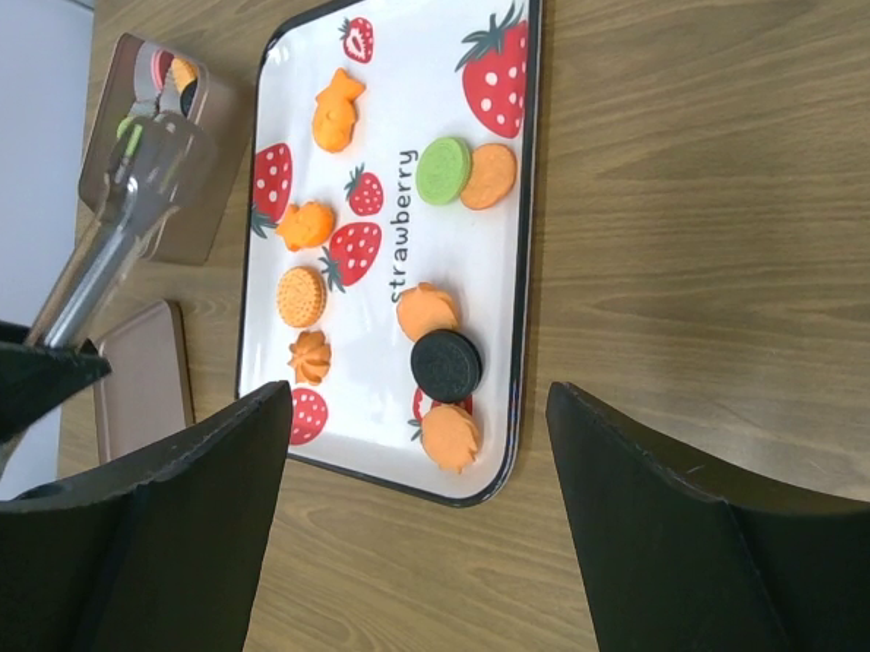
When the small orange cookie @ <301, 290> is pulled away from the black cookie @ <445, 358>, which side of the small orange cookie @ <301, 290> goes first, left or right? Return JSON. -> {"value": "left"}
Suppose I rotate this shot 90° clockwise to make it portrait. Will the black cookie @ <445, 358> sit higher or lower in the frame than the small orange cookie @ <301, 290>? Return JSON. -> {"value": "lower"}
